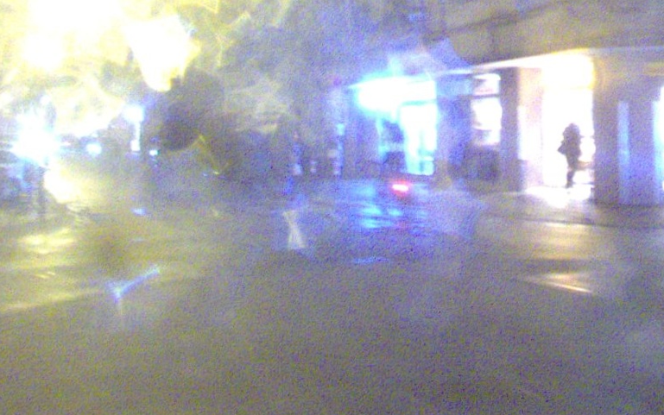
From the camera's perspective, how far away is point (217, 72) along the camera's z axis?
5339 centimetres

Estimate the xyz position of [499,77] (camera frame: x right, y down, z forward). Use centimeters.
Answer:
(401, -303, 2033)

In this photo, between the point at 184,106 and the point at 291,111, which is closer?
the point at 291,111

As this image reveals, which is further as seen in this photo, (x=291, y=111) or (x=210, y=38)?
(x=210, y=38)

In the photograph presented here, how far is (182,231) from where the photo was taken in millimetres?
16131

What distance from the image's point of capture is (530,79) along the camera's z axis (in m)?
19.9

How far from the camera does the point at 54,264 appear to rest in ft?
39.0

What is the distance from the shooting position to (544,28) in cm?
1903

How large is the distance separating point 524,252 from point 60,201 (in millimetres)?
13192

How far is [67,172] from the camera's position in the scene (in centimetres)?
2072

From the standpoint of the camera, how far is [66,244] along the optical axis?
589 inches

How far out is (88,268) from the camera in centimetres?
1127

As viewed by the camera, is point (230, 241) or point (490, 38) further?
point (490, 38)

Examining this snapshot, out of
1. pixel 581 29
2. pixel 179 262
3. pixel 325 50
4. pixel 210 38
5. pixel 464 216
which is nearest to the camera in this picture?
pixel 179 262

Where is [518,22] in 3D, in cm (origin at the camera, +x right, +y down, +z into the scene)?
(437, -426, 1977)

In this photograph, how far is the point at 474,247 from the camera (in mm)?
11577

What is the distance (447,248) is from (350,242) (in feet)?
5.41

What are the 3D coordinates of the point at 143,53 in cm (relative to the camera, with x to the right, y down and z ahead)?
(-1557, -1282, 7614)

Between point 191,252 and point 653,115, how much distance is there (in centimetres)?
910

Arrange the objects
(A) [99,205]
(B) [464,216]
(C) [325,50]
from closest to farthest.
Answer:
1. (B) [464,216]
2. (A) [99,205]
3. (C) [325,50]

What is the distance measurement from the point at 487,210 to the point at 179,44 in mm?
51382

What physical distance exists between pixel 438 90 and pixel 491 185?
160 inches

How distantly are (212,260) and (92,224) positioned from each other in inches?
334
